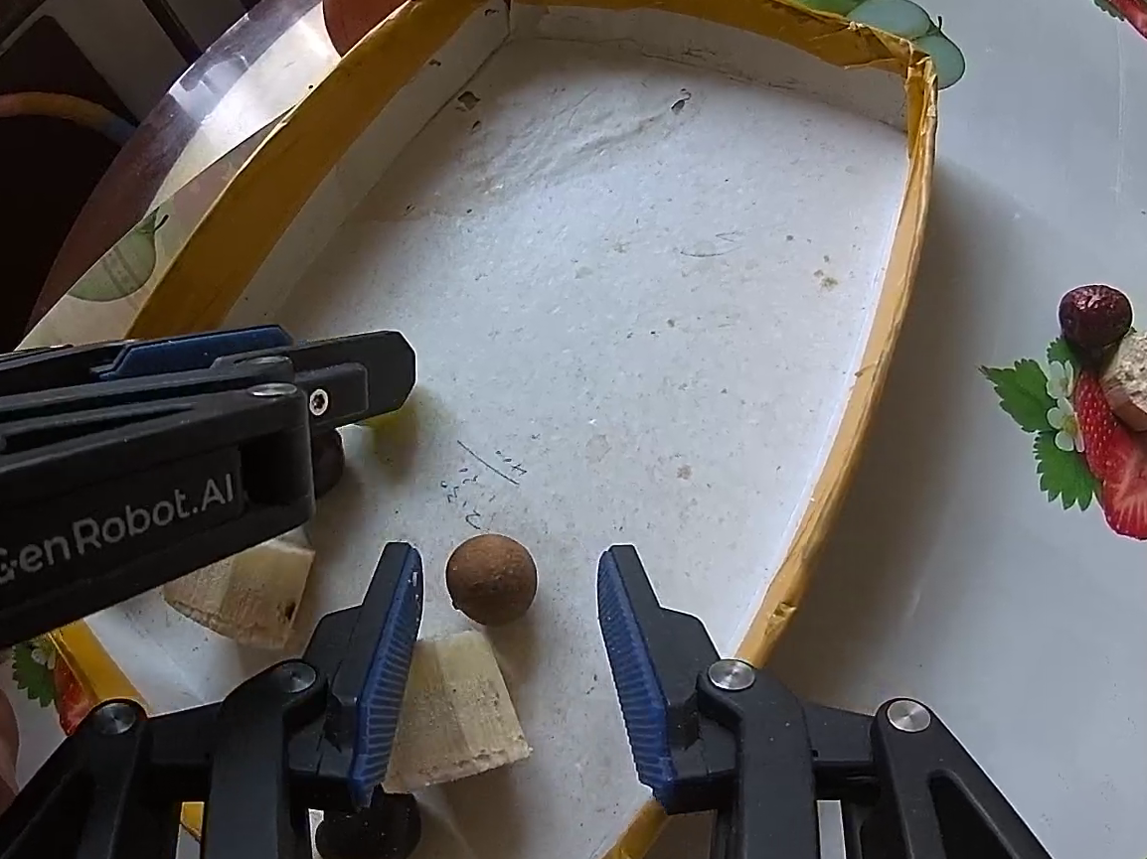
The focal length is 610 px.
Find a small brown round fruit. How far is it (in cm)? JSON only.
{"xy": [491, 578], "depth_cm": 13.2}
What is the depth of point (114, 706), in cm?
6.7
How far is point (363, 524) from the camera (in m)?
0.167
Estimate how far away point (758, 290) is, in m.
0.165
